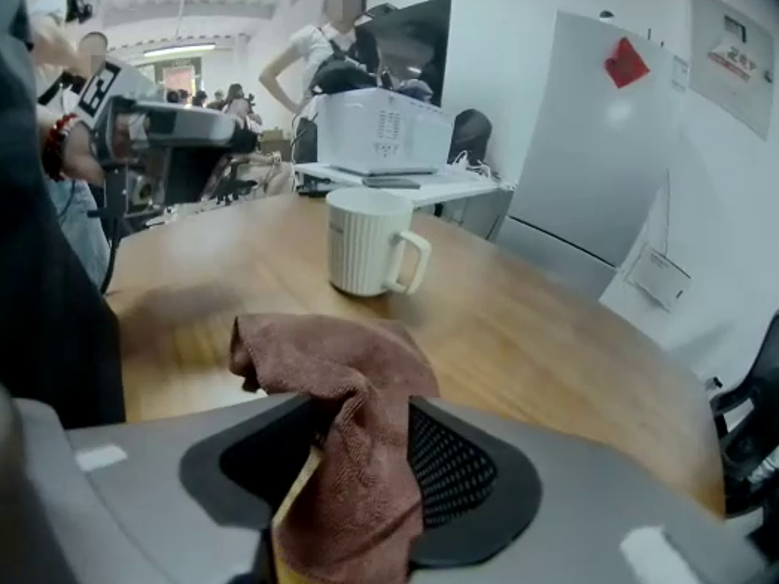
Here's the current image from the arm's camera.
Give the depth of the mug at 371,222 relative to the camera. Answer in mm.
about 197 mm
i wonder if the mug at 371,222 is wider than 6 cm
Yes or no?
yes
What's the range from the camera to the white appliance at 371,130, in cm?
about 57.6 cm
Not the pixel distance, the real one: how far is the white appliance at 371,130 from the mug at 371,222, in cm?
about 54.9 cm
